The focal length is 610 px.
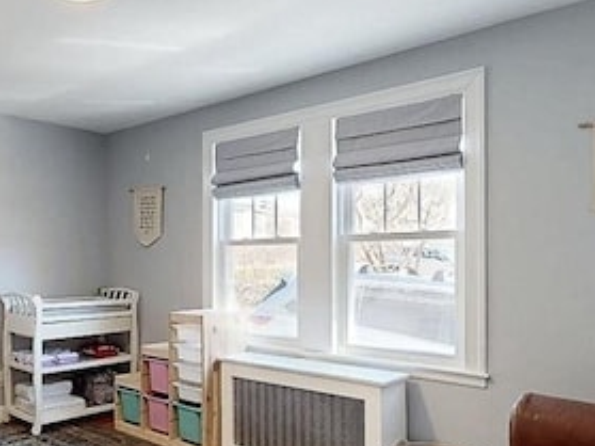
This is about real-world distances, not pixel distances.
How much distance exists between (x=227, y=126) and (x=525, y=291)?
2123 mm

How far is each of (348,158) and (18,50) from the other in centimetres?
188

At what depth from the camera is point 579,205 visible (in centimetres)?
291

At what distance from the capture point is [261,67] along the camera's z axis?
3537 mm

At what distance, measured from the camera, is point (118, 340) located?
15.2 ft

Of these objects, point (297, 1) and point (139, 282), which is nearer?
point (297, 1)

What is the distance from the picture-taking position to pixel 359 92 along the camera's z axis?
141 inches

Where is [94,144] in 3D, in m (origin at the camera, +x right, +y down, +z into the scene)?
(-1.70, -0.66, 4.92)

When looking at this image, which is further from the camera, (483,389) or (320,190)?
(320,190)

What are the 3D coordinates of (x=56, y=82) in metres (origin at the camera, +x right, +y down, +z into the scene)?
(-1.48, -0.87, 3.60)

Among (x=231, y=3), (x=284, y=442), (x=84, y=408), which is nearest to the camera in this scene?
(x=231, y=3)

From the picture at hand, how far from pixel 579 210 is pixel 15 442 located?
3.44 meters

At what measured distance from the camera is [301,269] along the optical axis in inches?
148

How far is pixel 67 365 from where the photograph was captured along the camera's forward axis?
4076 millimetres

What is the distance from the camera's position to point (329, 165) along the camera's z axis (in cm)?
369

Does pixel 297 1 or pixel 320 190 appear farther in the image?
pixel 320 190

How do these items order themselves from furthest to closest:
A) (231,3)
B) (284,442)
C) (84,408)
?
(84,408)
(284,442)
(231,3)

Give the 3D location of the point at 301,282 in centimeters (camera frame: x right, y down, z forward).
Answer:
(1, 37, 375)

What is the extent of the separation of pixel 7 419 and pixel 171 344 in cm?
150

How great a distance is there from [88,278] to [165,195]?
1029 mm

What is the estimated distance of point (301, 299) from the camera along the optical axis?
3742 mm

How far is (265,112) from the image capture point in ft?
13.1

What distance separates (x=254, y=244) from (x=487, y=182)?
152 centimetres
